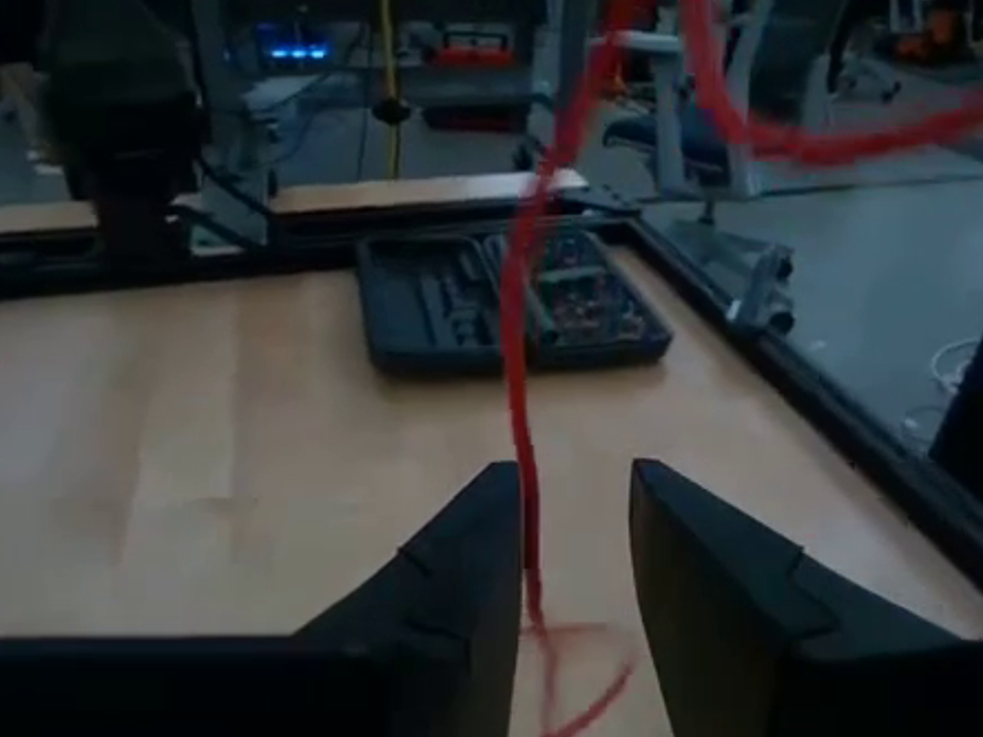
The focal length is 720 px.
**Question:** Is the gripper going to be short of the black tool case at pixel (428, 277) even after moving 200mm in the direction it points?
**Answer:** Yes.

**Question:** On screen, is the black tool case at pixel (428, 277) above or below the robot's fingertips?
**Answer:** Above.

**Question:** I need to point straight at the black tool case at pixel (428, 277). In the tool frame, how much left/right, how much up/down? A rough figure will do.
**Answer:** Left 6cm, then down 6cm.

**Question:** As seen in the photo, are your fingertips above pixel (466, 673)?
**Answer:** Yes.

